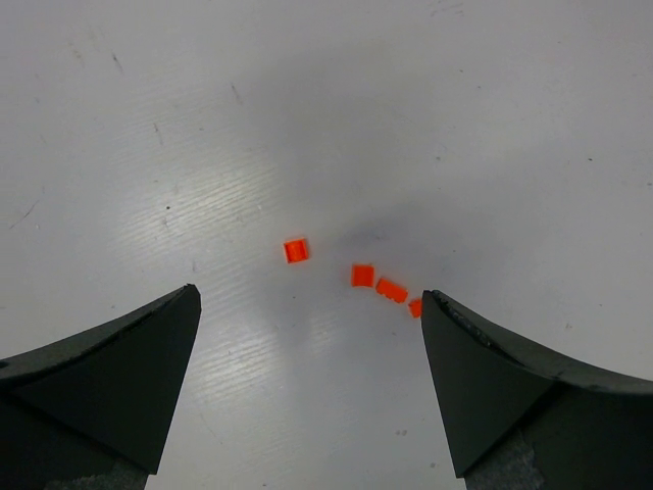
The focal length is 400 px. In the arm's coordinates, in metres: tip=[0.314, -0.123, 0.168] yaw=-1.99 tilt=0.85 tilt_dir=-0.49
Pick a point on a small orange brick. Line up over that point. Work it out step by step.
Small orange brick: pixel (296, 249)
Spot straight below the gripper: (300, 263)
Error right in the image: about -0.004 m
Error up in the image: about 0.011 m
Image right, in the arm's axes = (cos(yaw), sin(yaw)) = (cos(-1.99), sin(-1.99)) = (-0.407, -0.913)
Image up, in the arm's axes = (-sin(yaw), cos(yaw)) = (0.913, -0.407)
Move = error right * image right + error up * image up = -0.004 * (-0.407, -0.913) + 0.011 * (0.913, -0.407) = (0.012, -0.001) m
Goal = tip + move = (0.314, -0.123) + (0.012, -0.001) = (0.326, -0.124) m
Length of the move = sqrt(0.012^2 + (-0.001)^2) = 0.012 m
Lined up before the move (within 0.02 m)? 0.012 < 0.02, so yes
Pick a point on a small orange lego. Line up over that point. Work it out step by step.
Small orange lego: pixel (393, 291)
Spot straight below the gripper: (300, 263)
Error right in the image: about 0.072 m
Error up in the image: about -0.021 m
Image right, in the arm's axes = (cos(yaw), sin(yaw)) = (cos(-1.99), sin(-1.99)) = (-0.407, -0.913)
Image up, in the arm's axes = (-sin(yaw), cos(yaw)) = (0.913, -0.407)
Move = error right * image right + error up * image up = 0.072 * (-0.407, -0.913) + (-0.021) * (0.913, -0.407) = (-0.048, -0.057) m
Goal = tip + move = (0.314, -0.123) + (-0.048, -0.057) = (0.266, -0.180) m
Length of the move = sqrt((-0.048)^2 + (-0.057)^2) = 0.075 m
Lined up before the move (within 0.02 m)? 0.075 >= 0.02, so no
